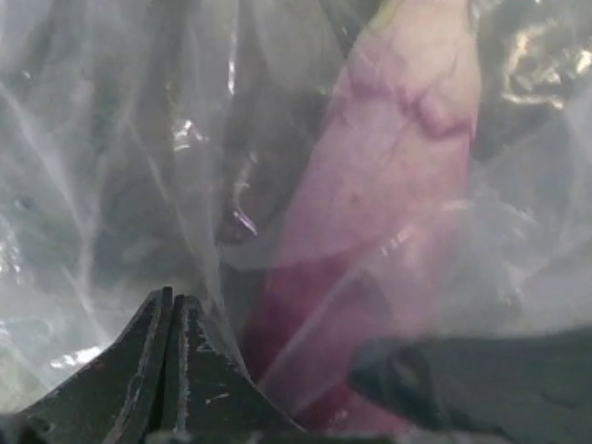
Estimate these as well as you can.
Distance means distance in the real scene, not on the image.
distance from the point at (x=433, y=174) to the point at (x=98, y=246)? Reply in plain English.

Looks like 84 millimetres.

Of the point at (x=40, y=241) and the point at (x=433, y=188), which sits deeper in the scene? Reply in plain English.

The point at (x=433, y=188), by depth.

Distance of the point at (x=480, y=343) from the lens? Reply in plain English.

I'd say 112 millimetres.

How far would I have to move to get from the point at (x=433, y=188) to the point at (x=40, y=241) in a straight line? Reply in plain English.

Just about 97 millimetres.

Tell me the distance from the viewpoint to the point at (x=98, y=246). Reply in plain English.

That's 147 millimetres.

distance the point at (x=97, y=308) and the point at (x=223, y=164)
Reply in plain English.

Straight line: 48 millimetres.

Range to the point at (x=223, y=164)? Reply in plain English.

The point at (x=223, y=164) sits about 148 millimetres away.

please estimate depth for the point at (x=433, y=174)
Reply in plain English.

The point at (x=433, y=174) sits about 168 millimetres away.

